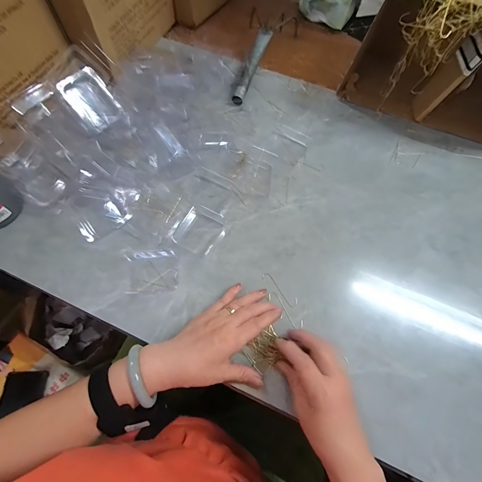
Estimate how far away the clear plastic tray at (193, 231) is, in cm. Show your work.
Edges: (177, 214), (223, 238)
True size ≈ 8.0 cm
Size in the image = √((223 - 177)² + (238 - 214)²) = 52 px
Focal length ≈ 270 px
Distance = focal length · true size / size in the image = 270 · 8.0 / 52 = 41.5 cm
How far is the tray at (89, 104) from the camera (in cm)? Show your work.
Edges: (72, 73), (108, 128)
True size ≈ 11.7 cm
Size in the image = √((108 - 72)² + (128 - 73)²) = 66 px
Distance = focal length · true size / size in the image = 270 · 11.7 / 66 = 47.9 cm
